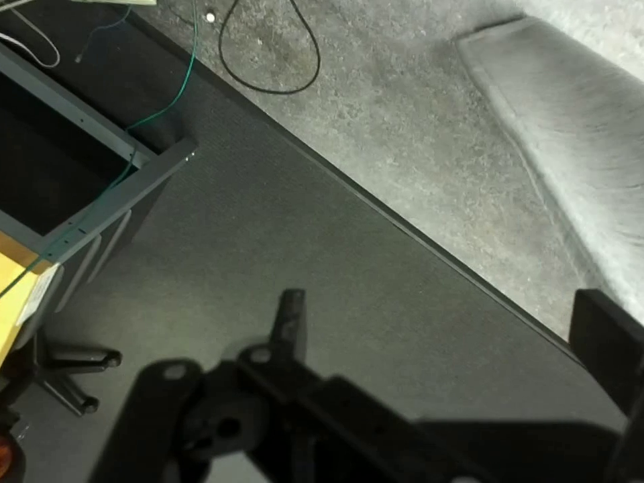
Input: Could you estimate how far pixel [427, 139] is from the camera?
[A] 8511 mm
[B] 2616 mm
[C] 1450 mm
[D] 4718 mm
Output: C
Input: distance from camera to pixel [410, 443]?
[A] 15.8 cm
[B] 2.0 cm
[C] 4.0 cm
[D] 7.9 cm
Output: D
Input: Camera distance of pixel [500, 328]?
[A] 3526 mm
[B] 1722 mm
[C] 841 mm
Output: B
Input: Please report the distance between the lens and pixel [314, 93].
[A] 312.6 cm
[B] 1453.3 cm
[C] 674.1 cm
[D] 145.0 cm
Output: D
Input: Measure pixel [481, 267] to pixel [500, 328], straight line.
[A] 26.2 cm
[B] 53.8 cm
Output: A
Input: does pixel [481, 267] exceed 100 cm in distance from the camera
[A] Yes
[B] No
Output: A
